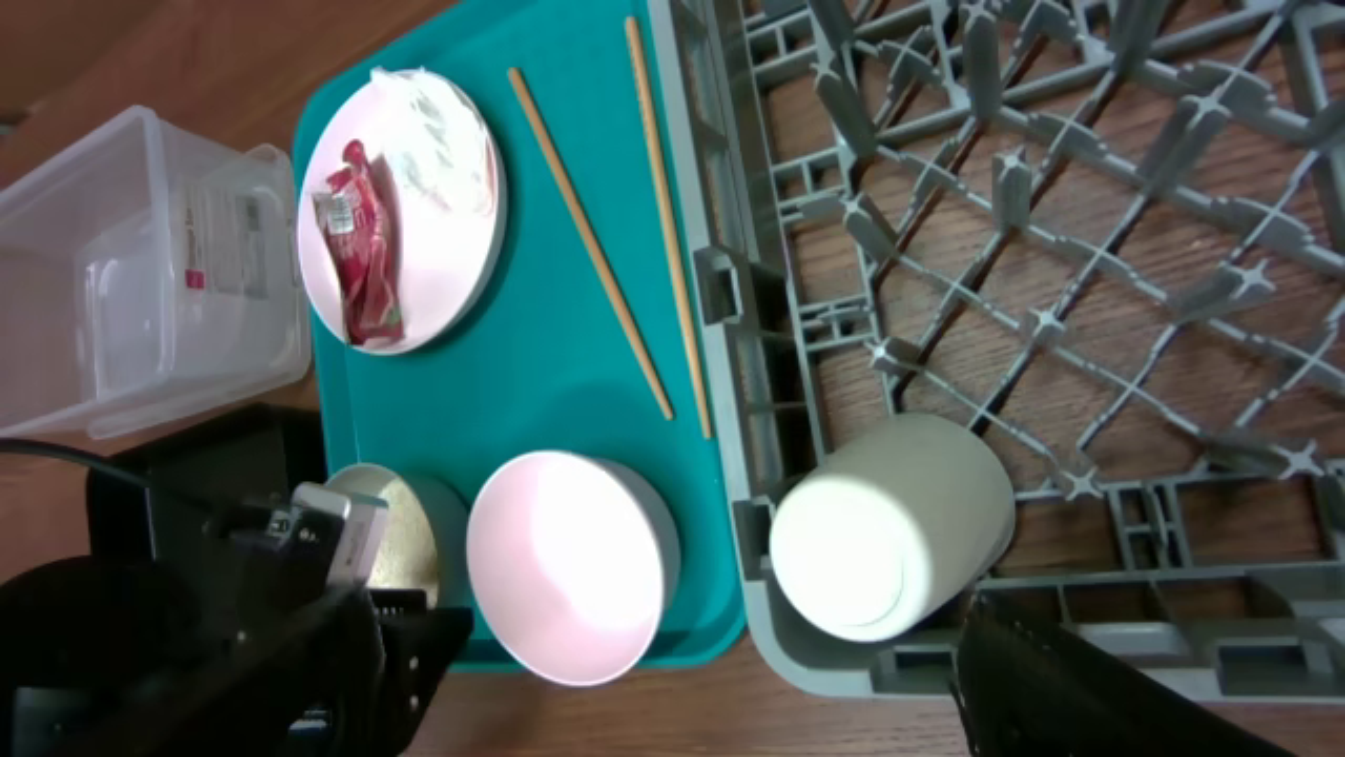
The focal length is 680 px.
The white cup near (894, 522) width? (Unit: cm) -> 5.8 cm
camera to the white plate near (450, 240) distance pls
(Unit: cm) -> 44.2 cm
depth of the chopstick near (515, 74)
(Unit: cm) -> 42.3 cm
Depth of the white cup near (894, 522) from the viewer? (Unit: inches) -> 8.3 in
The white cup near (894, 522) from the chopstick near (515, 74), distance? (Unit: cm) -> 35.6 cm
